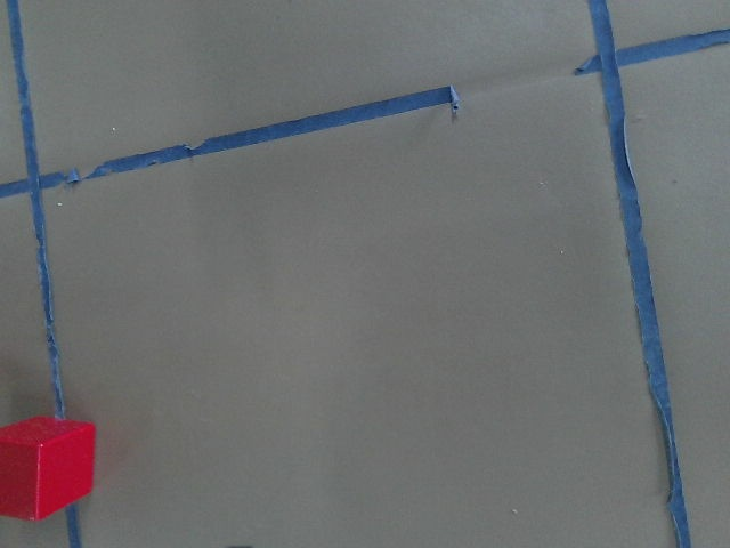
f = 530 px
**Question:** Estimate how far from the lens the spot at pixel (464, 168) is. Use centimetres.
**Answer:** approximately 32.4 centimetres

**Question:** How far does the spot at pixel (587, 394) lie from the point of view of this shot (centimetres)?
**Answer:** approximately 30.8 centimetres

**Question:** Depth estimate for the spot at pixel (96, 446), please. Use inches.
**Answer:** approximately 14.7 inches

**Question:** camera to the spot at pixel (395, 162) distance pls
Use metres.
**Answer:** approximately 0.333 metres

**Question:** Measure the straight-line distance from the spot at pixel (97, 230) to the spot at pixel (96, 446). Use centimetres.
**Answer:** approximately 15.4 centimetres

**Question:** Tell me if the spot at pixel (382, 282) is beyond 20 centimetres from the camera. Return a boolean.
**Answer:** true

